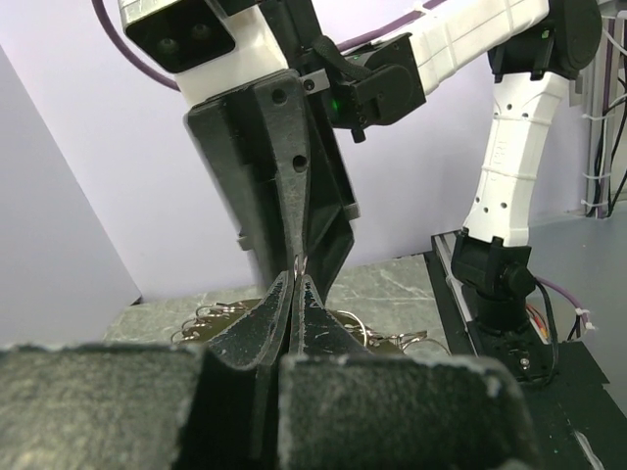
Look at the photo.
Prompt: Of the spot at x=219, y=129 and the spot at x=443, y=310, which has the smaller depth? Reply in plain English.
Response: It's the spot at x=219, y=129.

Prompt: nearer the camera? the spot at x=474, y=44 or the spot at x=278, y=241
Reply in plain English.
Response: The spot at x=278, y=241.

Prompt: Which has the lower depth value, the spot at x=227, y=164 or the spot at x=448, y=290? Reply in plain English.
Response: the spot at x=227, y=164

Prompt: what depth is the spot at x=23, y=75 at
I need it in inches. A rough figure will do. Reply in plain English.
Response: Roughly 29 inches from the viewpoint.

Prompt: If you stretched a string from the spot at x=443, y=310 straight to the spot at x=474, y=44, how long would it be in inches? A rough figure will do. Reply in plain English.
Response: Somewhere around 16 inches.

